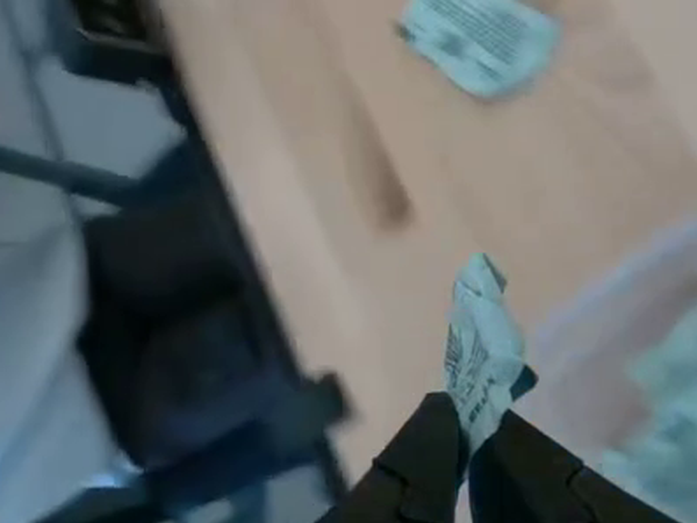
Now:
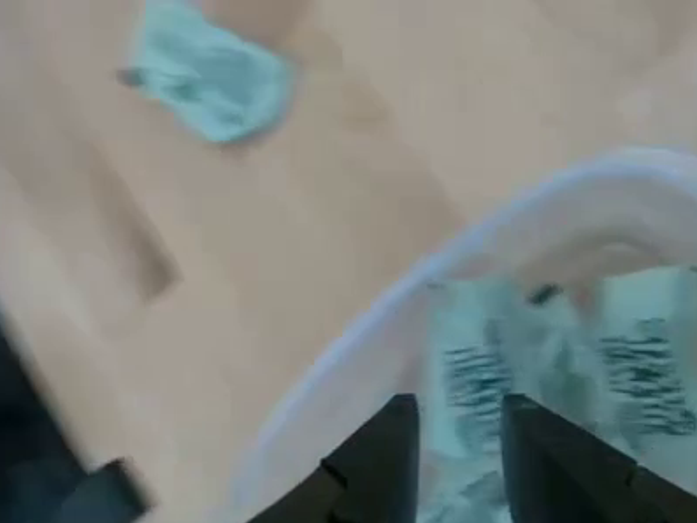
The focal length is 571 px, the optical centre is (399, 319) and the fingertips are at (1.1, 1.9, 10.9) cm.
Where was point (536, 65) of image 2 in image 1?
out of view
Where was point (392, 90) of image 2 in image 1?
[660, 55]
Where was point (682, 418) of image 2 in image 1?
out of view
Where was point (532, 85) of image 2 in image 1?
out of view
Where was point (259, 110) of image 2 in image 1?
[520, 68]
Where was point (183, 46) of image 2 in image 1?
[454, 4]
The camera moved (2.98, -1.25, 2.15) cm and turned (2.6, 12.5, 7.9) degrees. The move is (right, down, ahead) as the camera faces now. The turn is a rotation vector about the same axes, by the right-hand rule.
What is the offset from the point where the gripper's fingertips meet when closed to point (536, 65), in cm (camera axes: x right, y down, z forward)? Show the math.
In image 1: out of view, so can't triangulate
Depth by eye ≈ 14.2 cm
Right of the camera = (x − centre x) × depth ÷ focal length = (536 − 399) × 14.2 ÷ 571 = 3.4 cm
Down from the camera = (y − centre y) × depth ÷ focal length = (65 − 319) × 14.2 ÷ 571 = -6.3 cm
From the fingertips = (right, down, depth) − fingertips = (3.4, -6.3, 14.2) − (1.1, 1.9, 10.9) = (2.3, -8.2, 3.3) cm
Would closing now pinch that exact spot? no
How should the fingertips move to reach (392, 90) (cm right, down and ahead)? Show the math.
In image 1: (660, 55)
Lens distortion: small
Without the rotation = (660, 55) rotated by (-2.6, -12.5, -7.9) degrees = (485, 79)
Disparity in x = 485 − 392 = 93 px
Pixels from centre = 485 − 399 = 86 px
Depth = (focal length × move right − pixels from centre × move ahead) ÷ disparity = (571 × 2.98 − 86 × 2.15) ÷ 93 = (1701.58 − 184.9) ÷ 93 = 1516.68 ÷ 93 = 16.3 cm
Right of the camera = (x − centre x) × depth ÷ focal length = (392 − 399) × 16.3 ÷ 571 = -0.2 cm
Down from the camera = (y − centre y) × depth ÷ focal length = (90 − 319) × 16.3 ÷ 571 = -6.5 cm
From the fingertips = (right, down, depth) − fingertips = (-0.2, -6.5, 16.3) − (1.1, 1.9, 10.9) = (-1.3, -8.4, 5.4) cm
Would closing now pinch that exact spot? no
